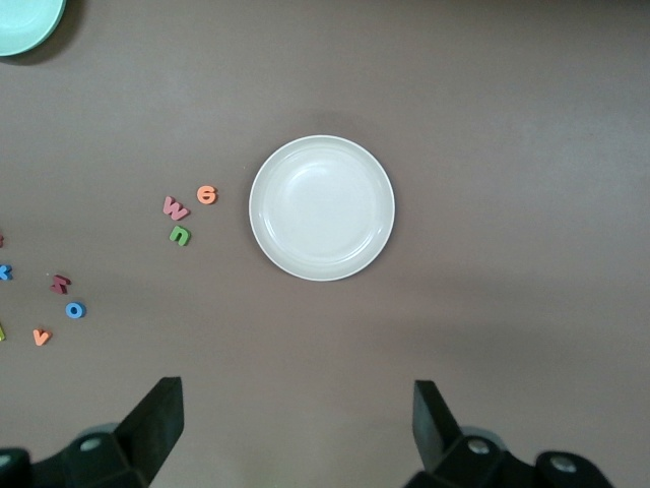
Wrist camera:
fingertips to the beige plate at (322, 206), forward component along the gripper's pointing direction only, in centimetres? 40.3
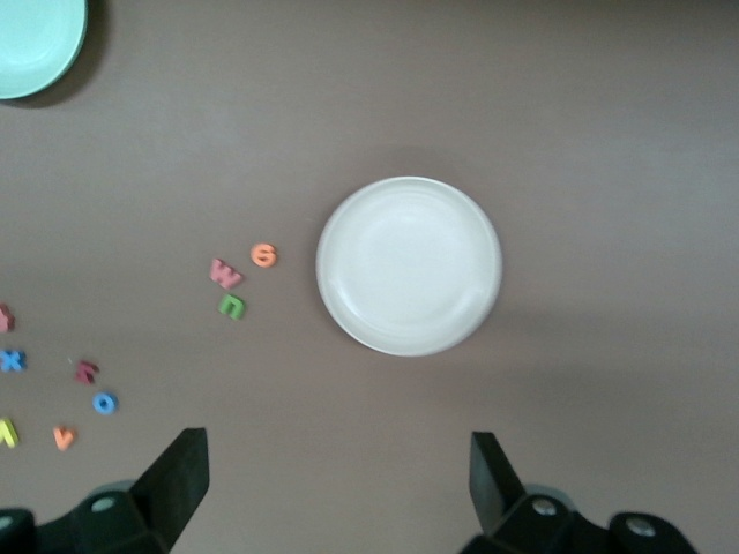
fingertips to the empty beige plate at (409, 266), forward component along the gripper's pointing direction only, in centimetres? 35.4
